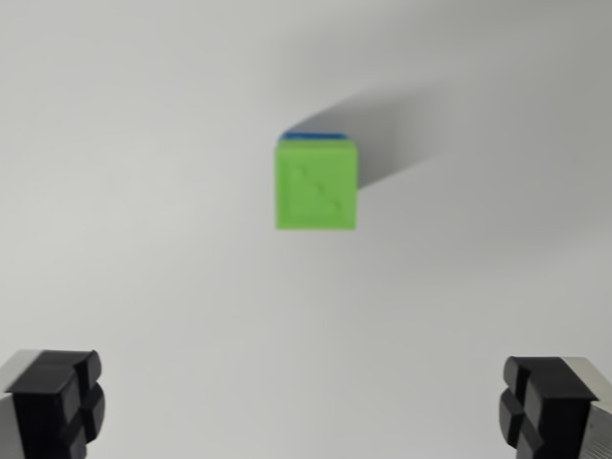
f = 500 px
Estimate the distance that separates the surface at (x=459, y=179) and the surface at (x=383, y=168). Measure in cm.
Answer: Estimated: 6.5cm.
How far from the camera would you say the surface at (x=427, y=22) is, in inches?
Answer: 15.5in from the camera.
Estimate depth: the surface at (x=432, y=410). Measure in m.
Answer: Its depth is about 0.491m.
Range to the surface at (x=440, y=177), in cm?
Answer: Around 42.8cm.
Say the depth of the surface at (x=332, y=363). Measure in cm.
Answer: The surface at (x=332, y=363) sits about 48.0cm away.
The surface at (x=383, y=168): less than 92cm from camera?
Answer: Yes.
